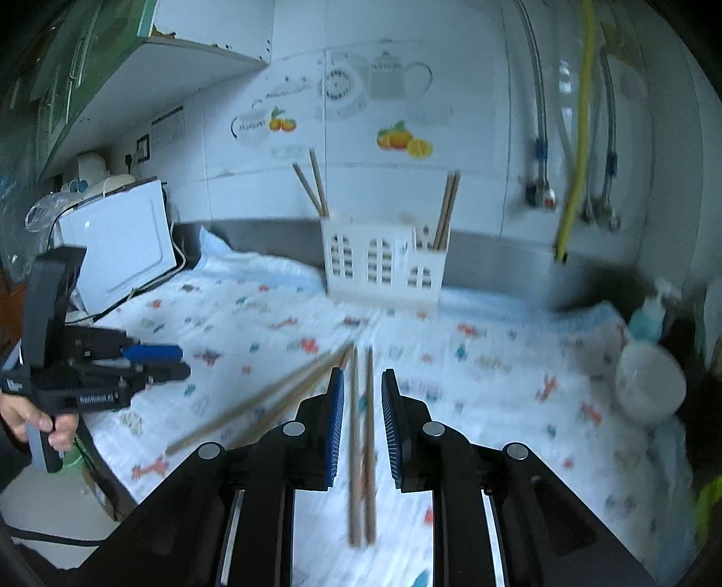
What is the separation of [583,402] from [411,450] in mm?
324

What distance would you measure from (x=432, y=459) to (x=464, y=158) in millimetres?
467

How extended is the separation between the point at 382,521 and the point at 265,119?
0.655m

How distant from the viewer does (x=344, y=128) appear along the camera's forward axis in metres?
0.429

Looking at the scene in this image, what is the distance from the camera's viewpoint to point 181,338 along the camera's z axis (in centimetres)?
37.2

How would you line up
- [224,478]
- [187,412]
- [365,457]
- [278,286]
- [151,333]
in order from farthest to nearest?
[278,286] > [151,333] > [187,412] > [365,457] > [224,478]

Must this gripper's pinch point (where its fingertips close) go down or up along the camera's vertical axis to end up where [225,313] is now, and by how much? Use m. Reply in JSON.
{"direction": "up", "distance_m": 0.026}

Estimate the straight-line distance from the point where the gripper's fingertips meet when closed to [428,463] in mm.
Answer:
64

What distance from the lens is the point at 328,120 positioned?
0.428 meters

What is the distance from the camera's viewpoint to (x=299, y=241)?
1.798 feet

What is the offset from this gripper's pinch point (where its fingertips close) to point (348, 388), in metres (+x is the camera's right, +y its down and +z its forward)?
(-0.014, 0.053, 0.169)

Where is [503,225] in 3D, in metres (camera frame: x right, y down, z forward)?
(0.253, -0.145, 0.430)

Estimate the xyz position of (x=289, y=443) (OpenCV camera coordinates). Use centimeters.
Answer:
(-2.0, 3.9, 7.1)

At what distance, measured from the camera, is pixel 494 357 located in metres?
0.336

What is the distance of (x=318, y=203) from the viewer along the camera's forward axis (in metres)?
0.386

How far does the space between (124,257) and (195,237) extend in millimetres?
217

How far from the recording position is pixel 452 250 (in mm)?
465

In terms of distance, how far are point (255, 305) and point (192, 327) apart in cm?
11.8

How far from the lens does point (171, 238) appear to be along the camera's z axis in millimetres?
603

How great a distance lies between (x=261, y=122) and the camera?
45.7cm

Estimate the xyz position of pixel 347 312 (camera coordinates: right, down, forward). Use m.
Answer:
(-0.019, 0.008, 0.439)

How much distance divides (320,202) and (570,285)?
0.465 meters

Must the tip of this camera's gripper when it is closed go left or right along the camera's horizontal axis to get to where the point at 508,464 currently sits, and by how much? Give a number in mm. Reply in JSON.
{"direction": "right", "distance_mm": 39}

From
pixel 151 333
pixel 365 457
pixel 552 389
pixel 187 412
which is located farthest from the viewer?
pixel 151 333

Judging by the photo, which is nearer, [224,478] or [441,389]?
[224,478]

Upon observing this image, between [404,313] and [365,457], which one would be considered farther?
[404,313]

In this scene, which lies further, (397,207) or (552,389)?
(397,207)
